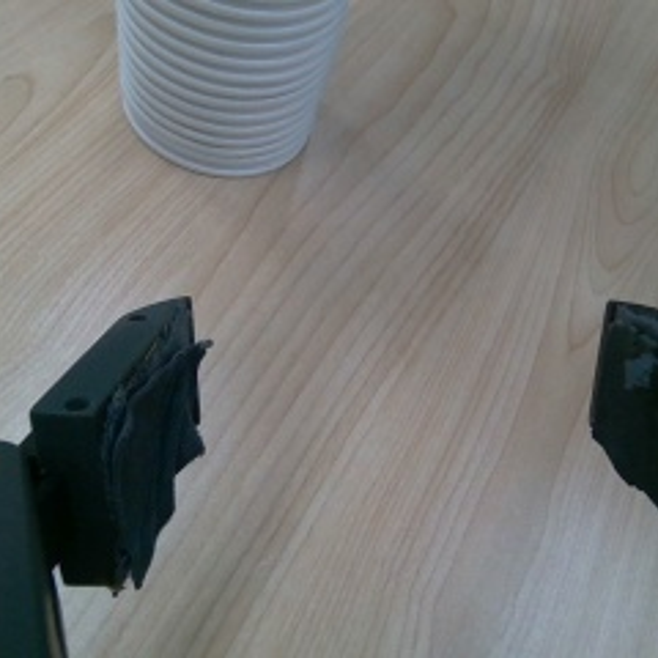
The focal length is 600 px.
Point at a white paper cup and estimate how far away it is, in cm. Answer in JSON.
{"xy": [226, 61], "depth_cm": 17.5}
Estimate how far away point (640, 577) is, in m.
0.185
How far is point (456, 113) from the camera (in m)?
0.263
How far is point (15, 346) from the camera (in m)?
0.171
